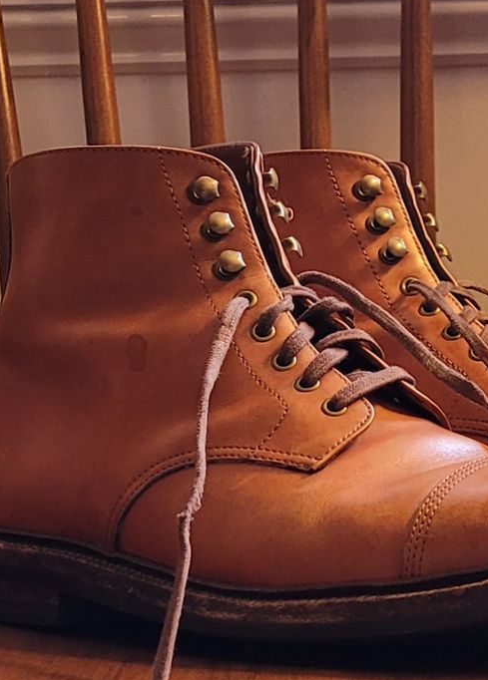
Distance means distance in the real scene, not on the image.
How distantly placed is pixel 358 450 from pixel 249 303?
0.07 metres

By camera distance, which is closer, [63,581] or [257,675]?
[257,675]

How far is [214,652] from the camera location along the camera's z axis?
1.36 feet

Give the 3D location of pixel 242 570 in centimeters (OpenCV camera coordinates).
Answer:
(0, 7, 41)

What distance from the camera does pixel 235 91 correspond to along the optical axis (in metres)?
0.87

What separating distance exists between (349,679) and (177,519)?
0.08 metres

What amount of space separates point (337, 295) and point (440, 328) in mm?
55

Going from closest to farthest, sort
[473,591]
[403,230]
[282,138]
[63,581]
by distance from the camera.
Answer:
[473,591]
[63,581]
[403,230]
[282,138]

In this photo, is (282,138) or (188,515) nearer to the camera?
(188,515)

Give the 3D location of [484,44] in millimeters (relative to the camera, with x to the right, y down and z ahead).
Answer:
(153, -189, 845)

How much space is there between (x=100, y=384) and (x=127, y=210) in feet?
0.21

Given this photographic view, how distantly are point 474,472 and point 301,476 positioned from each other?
2.2 inches

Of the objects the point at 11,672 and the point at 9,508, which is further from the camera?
the point at 9,508

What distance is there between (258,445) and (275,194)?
0.18m

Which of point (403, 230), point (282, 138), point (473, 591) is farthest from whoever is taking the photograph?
point (282, 138)

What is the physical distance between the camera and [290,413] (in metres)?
0.44

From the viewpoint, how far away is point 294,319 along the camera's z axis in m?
0.48

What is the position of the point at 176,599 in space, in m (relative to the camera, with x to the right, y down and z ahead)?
(-0.02, 0.07, 0.39)

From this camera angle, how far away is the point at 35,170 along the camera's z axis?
514 millimetres

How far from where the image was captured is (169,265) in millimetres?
480

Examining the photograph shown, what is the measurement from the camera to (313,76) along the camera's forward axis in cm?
73

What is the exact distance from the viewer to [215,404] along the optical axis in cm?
45

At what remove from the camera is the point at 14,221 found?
0.53 metres
